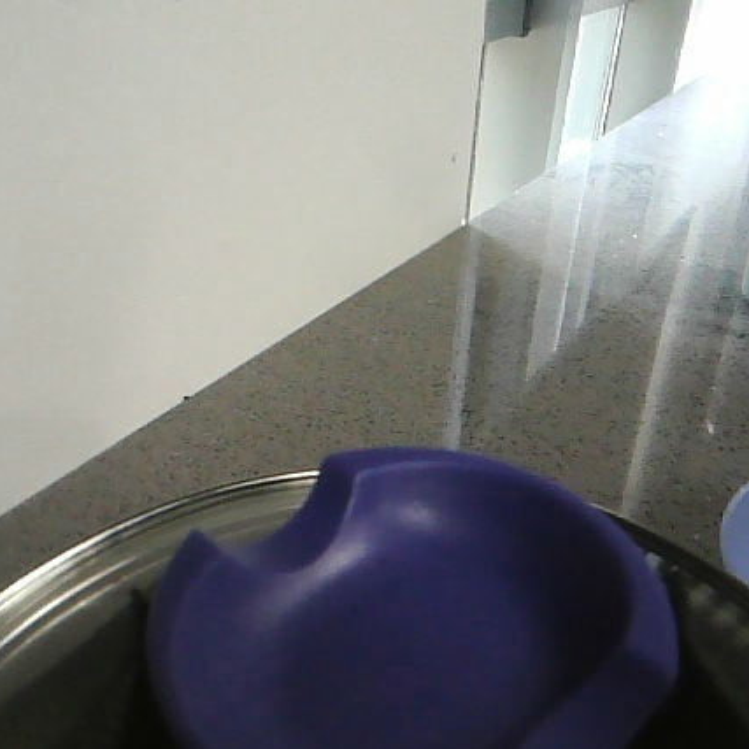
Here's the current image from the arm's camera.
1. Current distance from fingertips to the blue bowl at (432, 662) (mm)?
15 millimeters
